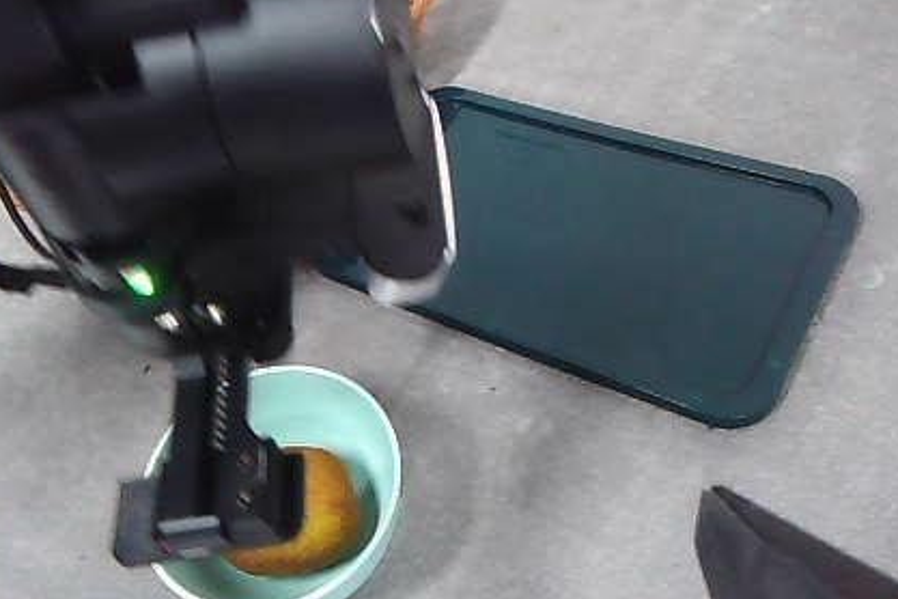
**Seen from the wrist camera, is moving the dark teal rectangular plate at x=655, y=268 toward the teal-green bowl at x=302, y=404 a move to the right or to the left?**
Left.

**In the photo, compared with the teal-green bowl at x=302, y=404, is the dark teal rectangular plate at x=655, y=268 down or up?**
Up.

